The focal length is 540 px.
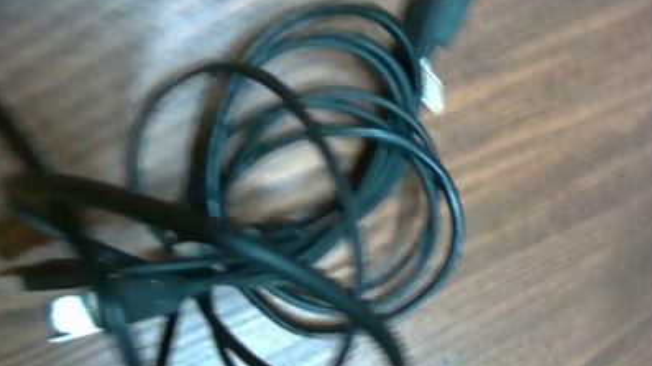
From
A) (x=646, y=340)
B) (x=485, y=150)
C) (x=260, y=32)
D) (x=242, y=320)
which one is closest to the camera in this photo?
(x=260, y=32)

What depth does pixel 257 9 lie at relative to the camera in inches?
6.91

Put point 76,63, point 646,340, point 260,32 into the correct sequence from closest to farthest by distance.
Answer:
point 76,63 < point 260,32 < point 646,340

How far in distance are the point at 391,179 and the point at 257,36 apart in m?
0.07

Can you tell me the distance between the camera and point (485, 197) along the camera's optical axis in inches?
9.09

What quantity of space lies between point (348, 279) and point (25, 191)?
122 mm

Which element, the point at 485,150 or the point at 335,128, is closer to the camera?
the point at 335,128

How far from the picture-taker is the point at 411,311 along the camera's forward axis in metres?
0.23

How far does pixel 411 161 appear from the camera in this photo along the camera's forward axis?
20.8 cm

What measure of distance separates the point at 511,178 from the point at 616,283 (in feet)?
0.32

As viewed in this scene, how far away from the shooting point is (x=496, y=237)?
23.9cm

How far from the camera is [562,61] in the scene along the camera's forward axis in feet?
0.75

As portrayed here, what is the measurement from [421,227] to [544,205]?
0.06 meters

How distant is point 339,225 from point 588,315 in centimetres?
15.6

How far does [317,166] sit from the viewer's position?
0.20m

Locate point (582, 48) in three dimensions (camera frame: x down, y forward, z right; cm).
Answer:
(-5.5, 23.2, 10.4)

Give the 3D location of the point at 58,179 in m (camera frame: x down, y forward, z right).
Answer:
(-0.001, 0.159, -0.083)

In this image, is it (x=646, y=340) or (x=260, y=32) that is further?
(x=646, y=340)

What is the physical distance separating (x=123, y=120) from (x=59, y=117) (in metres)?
0.02

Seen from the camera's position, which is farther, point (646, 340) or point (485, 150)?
point (646, 340)

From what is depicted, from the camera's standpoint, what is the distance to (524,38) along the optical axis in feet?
0.72

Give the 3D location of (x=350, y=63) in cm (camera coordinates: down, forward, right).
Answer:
(-4.2, 19.3, 0.8)

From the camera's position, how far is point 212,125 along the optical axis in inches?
6.90
